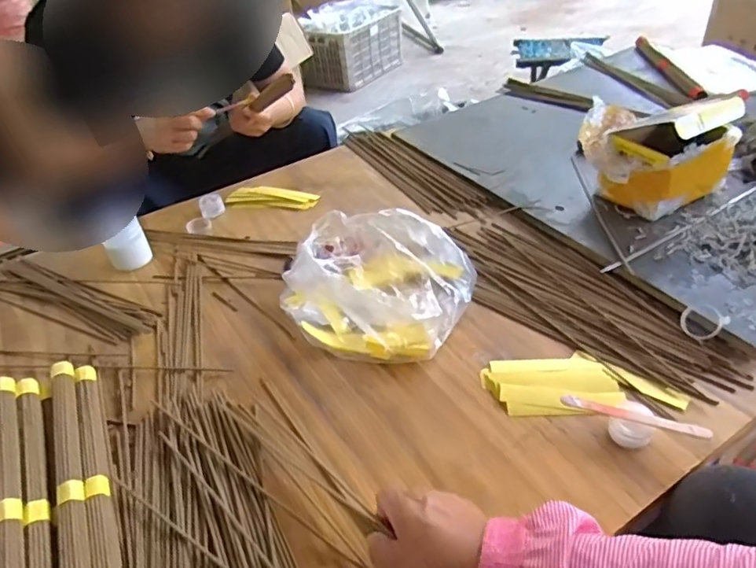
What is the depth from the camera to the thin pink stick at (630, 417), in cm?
48.7
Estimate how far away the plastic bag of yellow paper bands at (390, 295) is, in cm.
64.0
